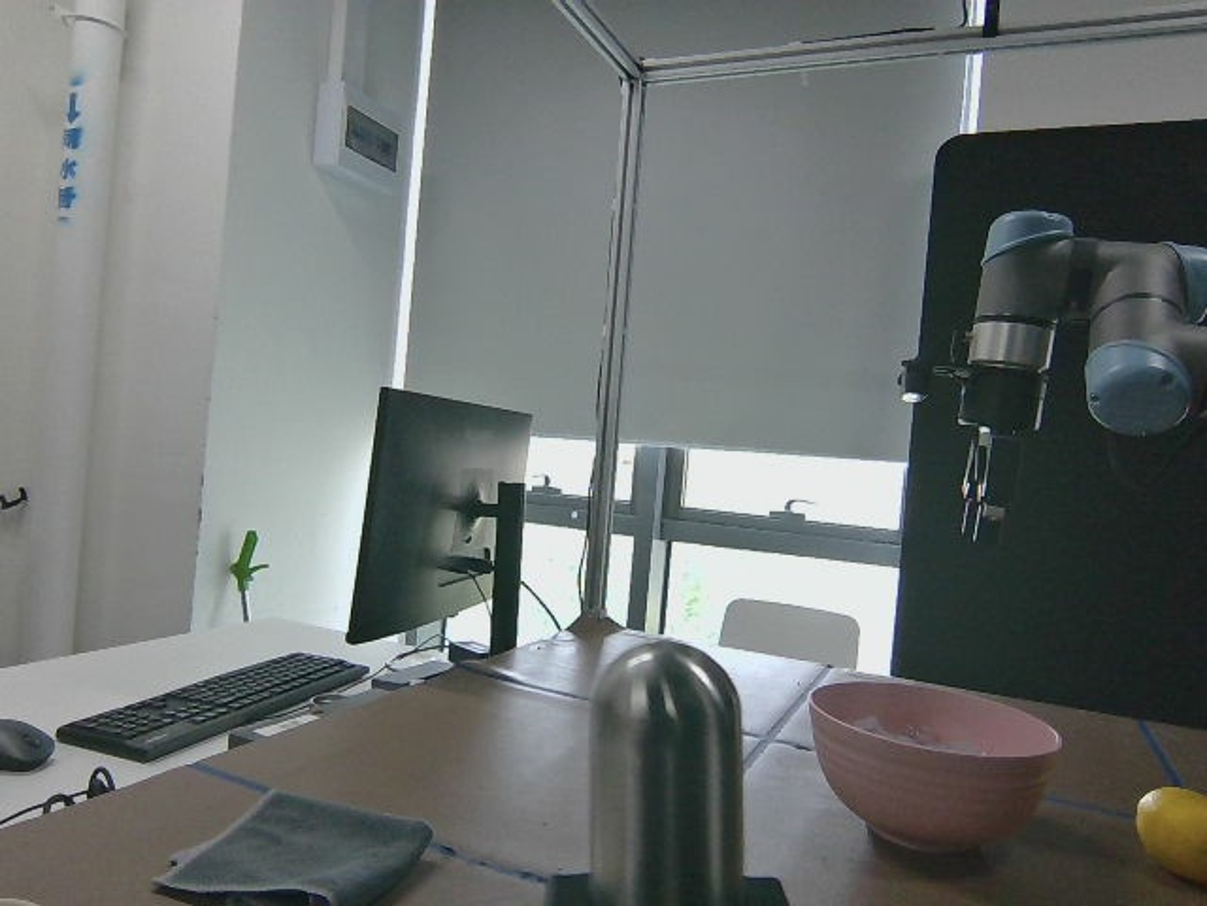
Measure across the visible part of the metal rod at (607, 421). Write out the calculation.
Actual size ≈ 88.7 cm
Opposite edges: (592, 614), (635, 81)
Size in pixels = √((635 − 592)² + (614 − 81)²) = 535 px
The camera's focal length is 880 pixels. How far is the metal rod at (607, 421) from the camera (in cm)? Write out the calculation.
Depth = focal length × actual size / size in pixels = 880 × 88.7 / 535 = 145.9 cm
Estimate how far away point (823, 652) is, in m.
2.19
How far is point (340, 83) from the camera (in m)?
2.62
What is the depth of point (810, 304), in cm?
259.2
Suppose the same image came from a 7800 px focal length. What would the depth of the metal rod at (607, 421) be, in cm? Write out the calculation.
Depth = focal length × actual size / size in pixels = 7800 × 88.7 / 535 = 1293.2 cm
